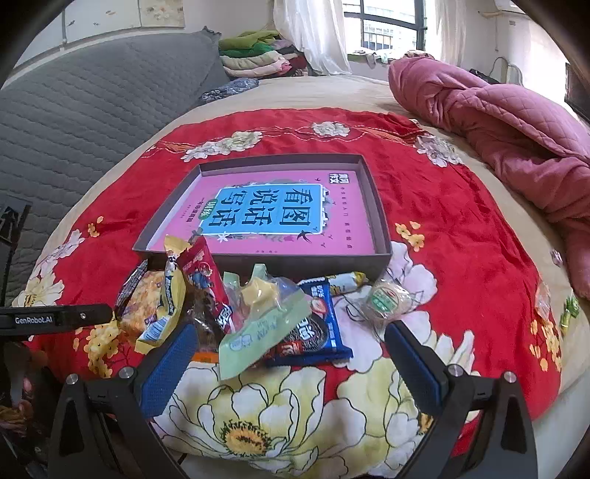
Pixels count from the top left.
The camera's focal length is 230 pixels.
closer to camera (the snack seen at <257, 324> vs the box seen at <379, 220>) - The snack.
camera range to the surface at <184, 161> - 0.46 meters.
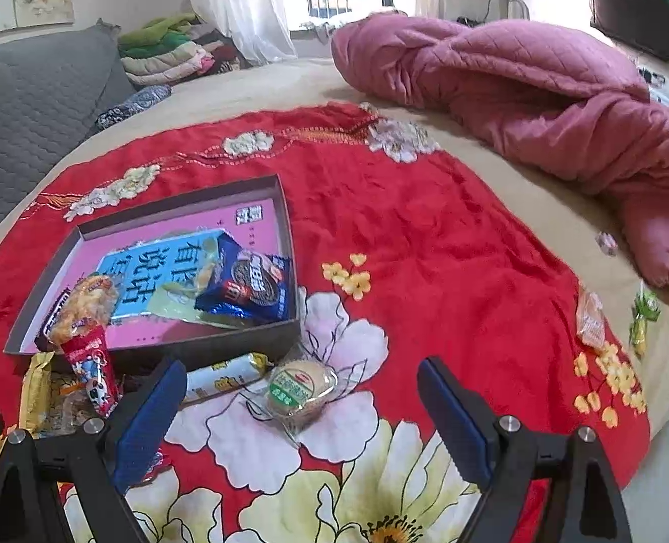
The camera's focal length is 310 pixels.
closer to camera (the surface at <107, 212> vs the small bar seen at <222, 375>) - The small bar seen at <222, 375>.
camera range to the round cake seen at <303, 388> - 0.17 meters.
